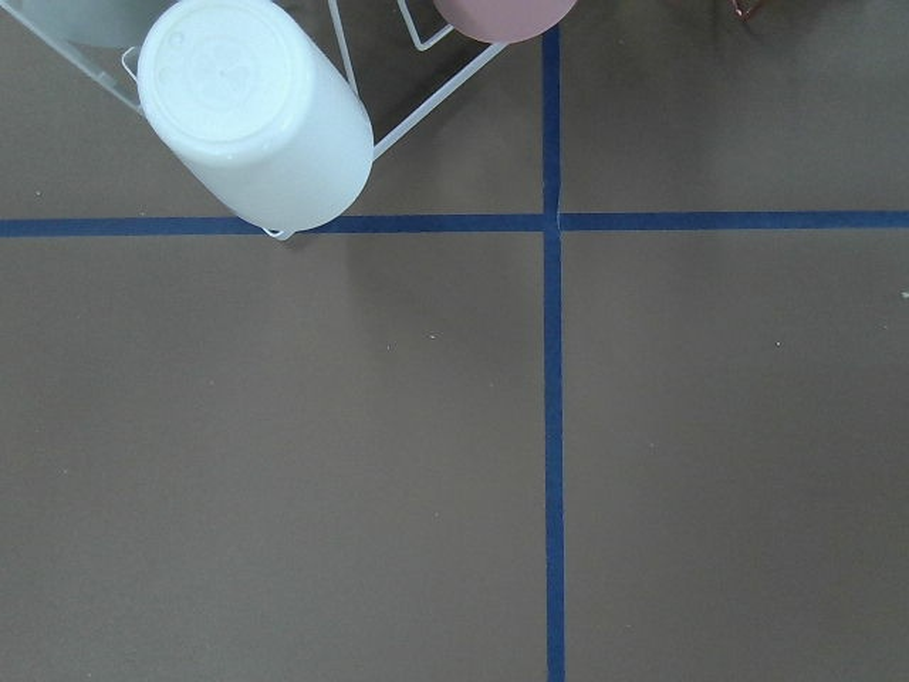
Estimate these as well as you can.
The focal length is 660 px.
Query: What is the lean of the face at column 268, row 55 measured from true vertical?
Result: Approx. 85°.
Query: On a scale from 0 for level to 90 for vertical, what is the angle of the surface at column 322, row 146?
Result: Approx. 82°.
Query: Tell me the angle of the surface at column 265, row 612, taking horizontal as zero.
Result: Approx. 0°.
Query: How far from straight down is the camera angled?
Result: Approx. 0°.
